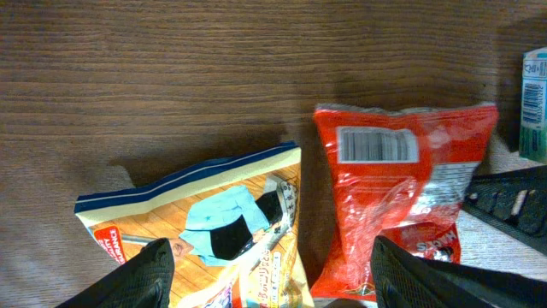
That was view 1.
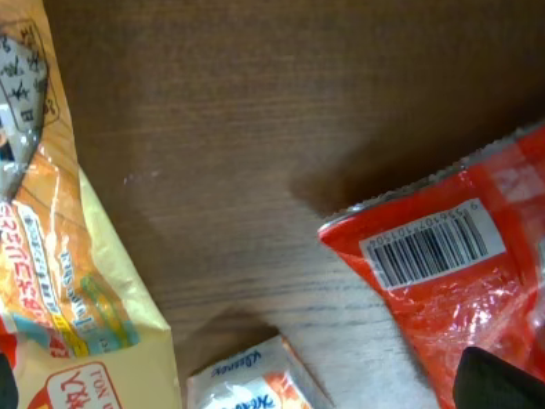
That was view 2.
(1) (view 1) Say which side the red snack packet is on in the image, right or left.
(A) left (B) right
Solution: (B)
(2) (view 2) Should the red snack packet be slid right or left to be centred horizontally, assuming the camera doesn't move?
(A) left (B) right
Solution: (A)
